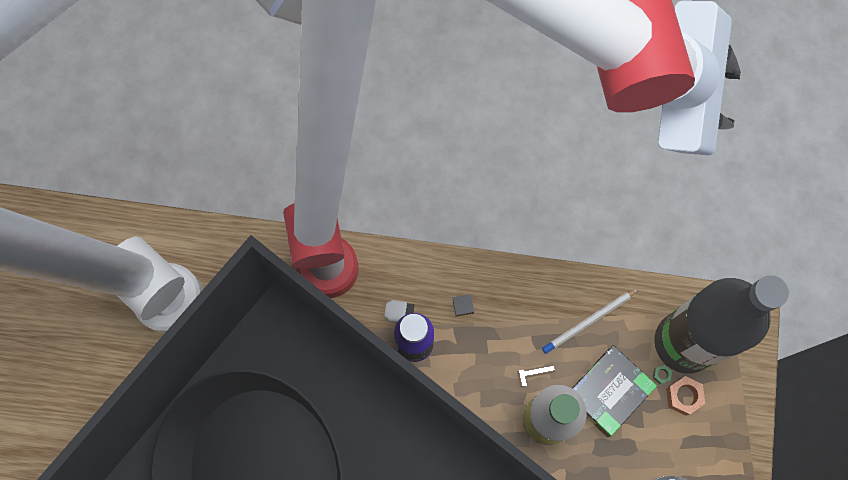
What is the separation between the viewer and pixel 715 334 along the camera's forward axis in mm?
971

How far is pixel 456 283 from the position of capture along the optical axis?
118.9 centimetres

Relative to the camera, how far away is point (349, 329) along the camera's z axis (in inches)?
41.22

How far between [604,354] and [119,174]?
138.5cm

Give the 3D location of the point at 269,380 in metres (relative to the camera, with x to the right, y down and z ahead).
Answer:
(-0.168, 0.153, 1.059)

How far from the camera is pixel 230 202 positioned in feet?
7.039

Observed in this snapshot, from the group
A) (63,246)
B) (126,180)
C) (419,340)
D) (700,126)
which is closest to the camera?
(700,126)

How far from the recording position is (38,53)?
2237 millimetres

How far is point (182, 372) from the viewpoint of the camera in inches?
43.71

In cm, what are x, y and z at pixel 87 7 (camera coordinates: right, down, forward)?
(-78.4, -54.1, 226.6)

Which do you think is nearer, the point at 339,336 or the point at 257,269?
the point at 257,269

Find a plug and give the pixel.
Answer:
[397,310]

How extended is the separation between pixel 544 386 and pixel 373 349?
23.1 cm

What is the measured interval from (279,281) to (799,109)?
149.4cm

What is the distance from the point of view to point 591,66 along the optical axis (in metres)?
2.225

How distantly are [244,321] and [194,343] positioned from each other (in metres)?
0.105

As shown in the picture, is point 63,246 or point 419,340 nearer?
point 63,246

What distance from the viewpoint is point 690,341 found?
1031mm

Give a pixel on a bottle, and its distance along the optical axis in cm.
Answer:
[554, 415], 99.5 cm
